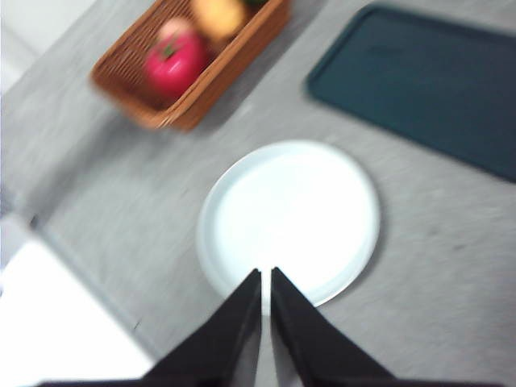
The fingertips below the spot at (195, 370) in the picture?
no
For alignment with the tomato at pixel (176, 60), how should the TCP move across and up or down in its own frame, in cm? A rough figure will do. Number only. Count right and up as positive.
[-11, 6]
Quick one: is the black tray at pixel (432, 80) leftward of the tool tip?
no
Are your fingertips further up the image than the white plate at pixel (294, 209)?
no
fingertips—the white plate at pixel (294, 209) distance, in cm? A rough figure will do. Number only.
27
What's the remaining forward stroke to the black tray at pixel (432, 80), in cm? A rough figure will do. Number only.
31
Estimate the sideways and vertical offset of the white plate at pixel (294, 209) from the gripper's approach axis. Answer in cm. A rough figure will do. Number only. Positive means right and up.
[3, -8]
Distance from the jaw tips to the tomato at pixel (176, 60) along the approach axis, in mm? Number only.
393
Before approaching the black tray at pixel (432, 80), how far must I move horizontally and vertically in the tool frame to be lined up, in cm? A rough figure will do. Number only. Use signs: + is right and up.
[18, 4]
